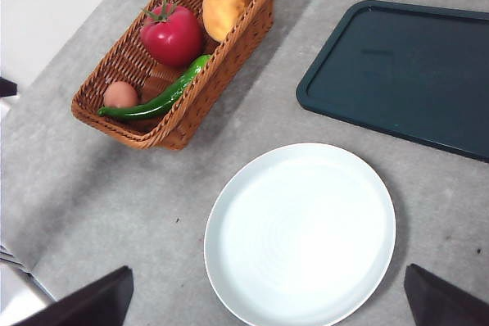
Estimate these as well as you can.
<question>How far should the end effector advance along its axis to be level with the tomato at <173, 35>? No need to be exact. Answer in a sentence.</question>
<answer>The forward offset of the tomato at <173, 35> from the gripper's fingertips along the tool axis is 413 millimeters.</answer>
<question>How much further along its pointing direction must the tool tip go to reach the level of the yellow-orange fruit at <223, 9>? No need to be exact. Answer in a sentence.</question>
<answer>The fingertips would draw level with the yellow-orange fruit at <223, 9> after a forward move of 406 millimeters.</answer>
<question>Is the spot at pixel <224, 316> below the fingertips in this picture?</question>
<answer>Yes.</answer>
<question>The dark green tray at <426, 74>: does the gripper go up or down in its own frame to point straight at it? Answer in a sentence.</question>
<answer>To aim directly at the dark green tray at <426, 74>, the end effector must shift, in its own frame, up.</answer>
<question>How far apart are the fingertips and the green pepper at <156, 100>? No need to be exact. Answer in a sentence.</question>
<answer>Right now, the green pepper at <156, 100> is 394 millimeters from the gripper tips.</answer>
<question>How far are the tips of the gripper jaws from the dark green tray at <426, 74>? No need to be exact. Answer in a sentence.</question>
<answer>The dark green tray at <426, 74> sits 338 millimeters from the gripper's fingertips.</answer>
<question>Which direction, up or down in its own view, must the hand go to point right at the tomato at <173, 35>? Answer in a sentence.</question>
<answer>The gripper, to aim squarely at the tomato at <173, 35>, must move in the image up.</answer>
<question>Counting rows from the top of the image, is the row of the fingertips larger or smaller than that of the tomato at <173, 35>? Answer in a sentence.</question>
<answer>The row number is larger for the fingertips.</answer>
